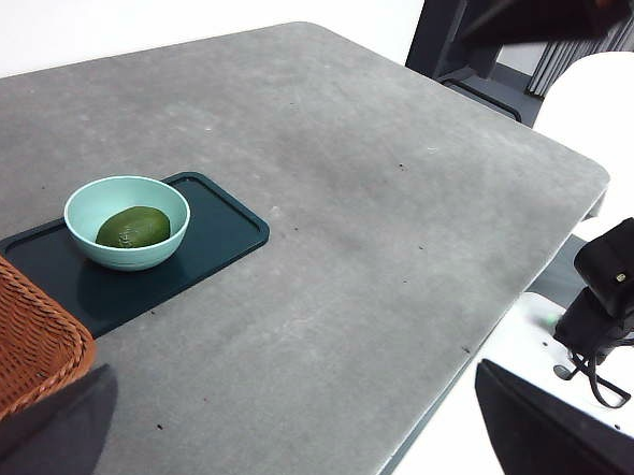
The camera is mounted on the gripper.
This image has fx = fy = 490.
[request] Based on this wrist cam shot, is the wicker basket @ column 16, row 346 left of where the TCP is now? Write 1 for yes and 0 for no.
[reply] 1
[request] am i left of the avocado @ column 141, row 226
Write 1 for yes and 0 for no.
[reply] 0
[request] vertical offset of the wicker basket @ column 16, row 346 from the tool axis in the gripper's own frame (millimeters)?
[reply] Down by 149 mm
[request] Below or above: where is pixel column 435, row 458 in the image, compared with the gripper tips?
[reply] Below
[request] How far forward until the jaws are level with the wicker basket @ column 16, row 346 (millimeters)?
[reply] About 265 mm
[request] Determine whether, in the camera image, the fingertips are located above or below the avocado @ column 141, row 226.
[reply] Below
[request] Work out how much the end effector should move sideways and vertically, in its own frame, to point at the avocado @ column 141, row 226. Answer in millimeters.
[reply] Left by 168 mm, down by 79 mm
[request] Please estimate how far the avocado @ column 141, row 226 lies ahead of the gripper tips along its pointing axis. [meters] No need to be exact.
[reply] About 0.40 m
